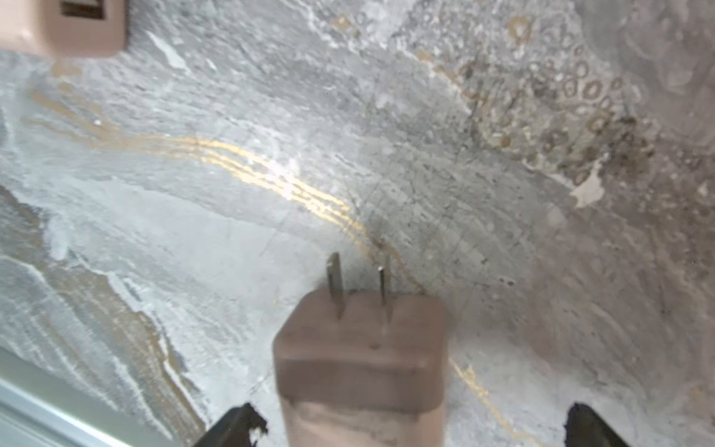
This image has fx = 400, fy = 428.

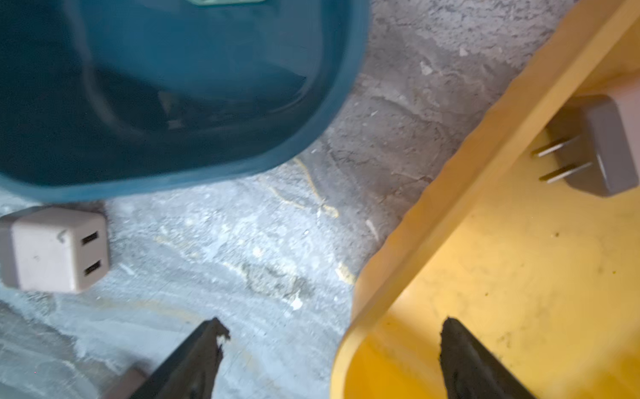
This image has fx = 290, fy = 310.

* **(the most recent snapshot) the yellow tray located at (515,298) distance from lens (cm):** 16
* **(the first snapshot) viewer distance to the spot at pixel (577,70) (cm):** 8
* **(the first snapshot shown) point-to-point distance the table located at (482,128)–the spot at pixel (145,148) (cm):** 9
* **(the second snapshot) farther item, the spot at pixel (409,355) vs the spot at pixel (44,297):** spot at pixel (44,297)
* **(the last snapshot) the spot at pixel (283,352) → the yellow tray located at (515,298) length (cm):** 15
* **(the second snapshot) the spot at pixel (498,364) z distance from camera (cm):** 7
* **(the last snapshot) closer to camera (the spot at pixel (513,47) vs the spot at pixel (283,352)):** spot at pixel (513,47)
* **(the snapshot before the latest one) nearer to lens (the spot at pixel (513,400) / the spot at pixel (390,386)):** spot at pixel (390,386)
